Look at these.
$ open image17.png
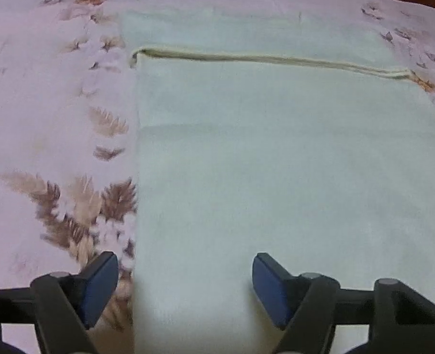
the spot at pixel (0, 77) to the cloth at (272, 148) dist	30 cm
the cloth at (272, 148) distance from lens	29 cm
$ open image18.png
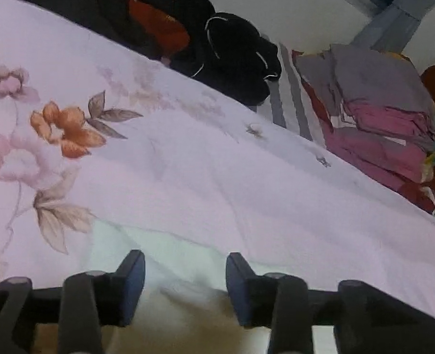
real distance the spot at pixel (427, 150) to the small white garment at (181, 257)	139 cm
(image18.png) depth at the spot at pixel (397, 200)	46 cm
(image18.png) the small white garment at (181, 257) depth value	23 cm
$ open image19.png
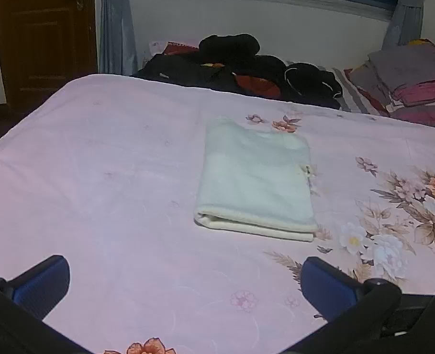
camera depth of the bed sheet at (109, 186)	56 cm
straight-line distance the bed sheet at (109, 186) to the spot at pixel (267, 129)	38 cm
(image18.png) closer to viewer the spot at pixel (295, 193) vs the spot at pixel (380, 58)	the spot at pixel (295, 193)
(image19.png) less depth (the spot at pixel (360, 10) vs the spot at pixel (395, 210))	the spot at pixel (395, 210)
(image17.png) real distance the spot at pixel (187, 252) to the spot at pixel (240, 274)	4 cm
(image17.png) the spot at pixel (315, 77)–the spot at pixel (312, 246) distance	24 cm
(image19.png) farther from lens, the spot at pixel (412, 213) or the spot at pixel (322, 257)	the spot at pixel (412, 213)
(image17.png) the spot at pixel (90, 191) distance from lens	24 cm
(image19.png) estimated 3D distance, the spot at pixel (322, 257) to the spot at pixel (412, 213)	23 cm
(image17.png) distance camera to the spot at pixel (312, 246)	23 cm
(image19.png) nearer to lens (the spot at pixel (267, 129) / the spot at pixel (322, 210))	the spot at pixel (322, 210)
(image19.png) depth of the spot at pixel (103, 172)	59 cm
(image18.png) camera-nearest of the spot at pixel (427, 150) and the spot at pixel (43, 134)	the spot at pixel (43, 134)
